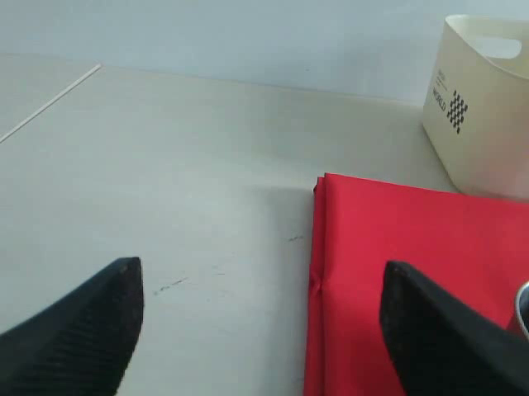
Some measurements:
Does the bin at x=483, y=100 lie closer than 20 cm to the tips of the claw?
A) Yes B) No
B

